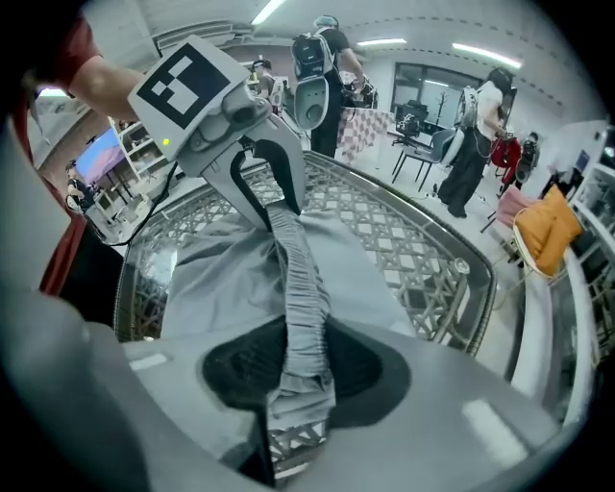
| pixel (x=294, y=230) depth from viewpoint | 15 cm |
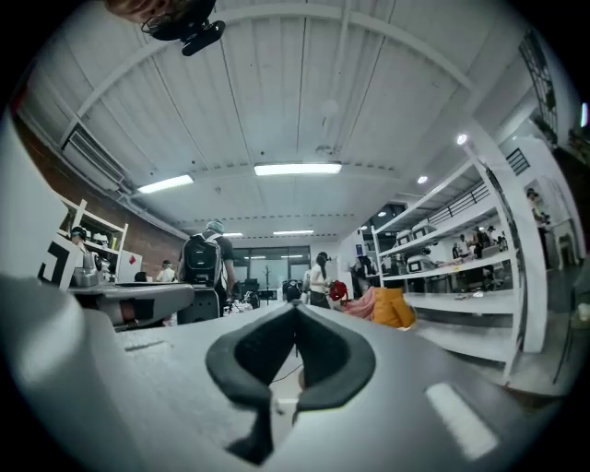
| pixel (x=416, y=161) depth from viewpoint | 175 cm |
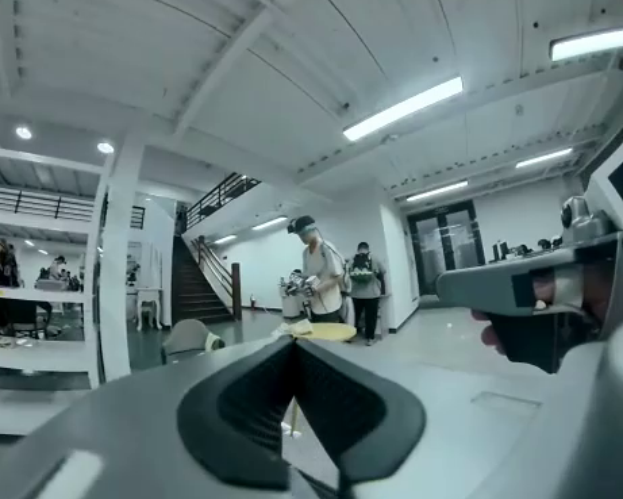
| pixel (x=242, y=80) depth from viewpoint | 148 cm |
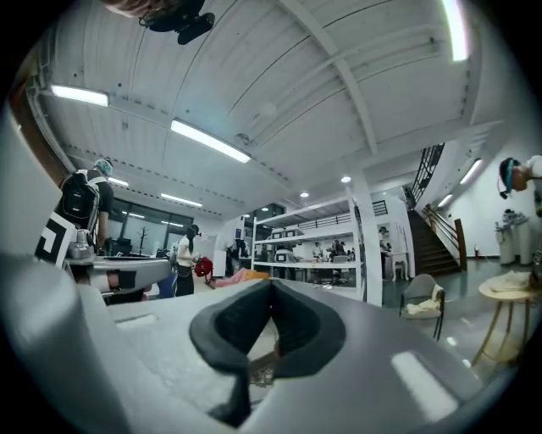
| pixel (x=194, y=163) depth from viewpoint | 238 cm |
